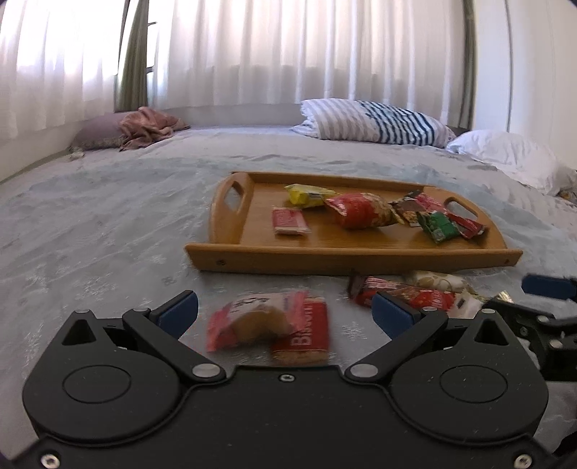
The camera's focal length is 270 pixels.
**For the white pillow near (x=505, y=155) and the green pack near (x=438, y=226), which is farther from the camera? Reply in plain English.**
The white pillow.

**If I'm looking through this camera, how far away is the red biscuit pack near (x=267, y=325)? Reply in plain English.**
Roughly 151 millimetres from the viewpoint.

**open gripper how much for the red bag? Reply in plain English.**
About 43 millimetres, judging by the image.

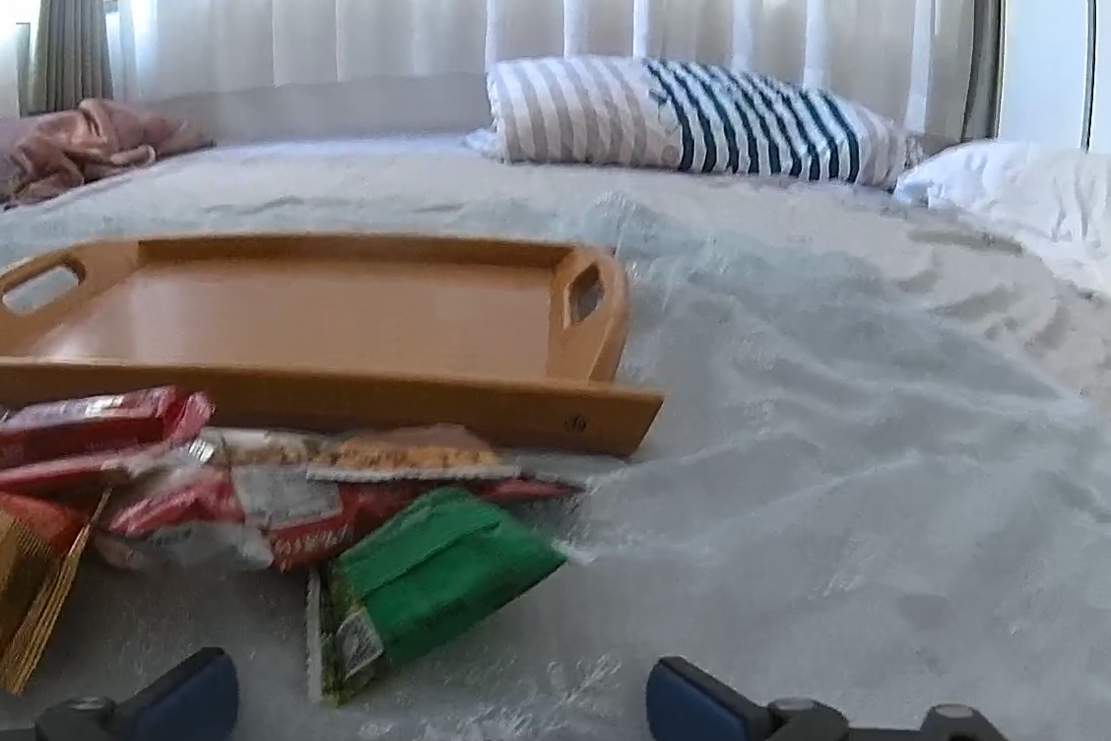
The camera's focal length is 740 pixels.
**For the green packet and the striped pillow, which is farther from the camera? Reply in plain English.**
The striped pillow.

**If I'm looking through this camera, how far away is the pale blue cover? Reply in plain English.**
Roughly 251 millimetres from the viewpoint.

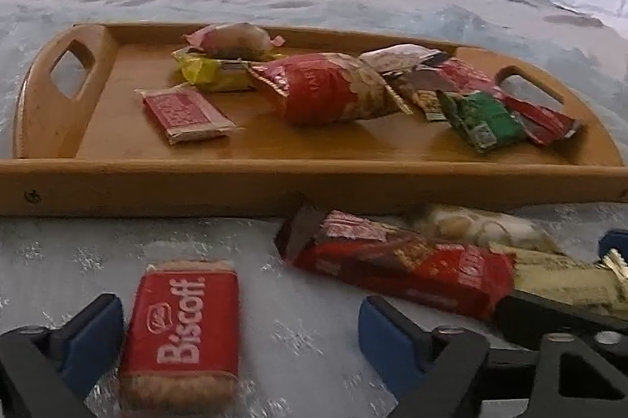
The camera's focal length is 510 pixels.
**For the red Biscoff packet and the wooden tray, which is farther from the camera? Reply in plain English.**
The wooden tray.

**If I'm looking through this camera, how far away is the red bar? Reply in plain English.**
Roughly 174 millimetres from the viewpoint.

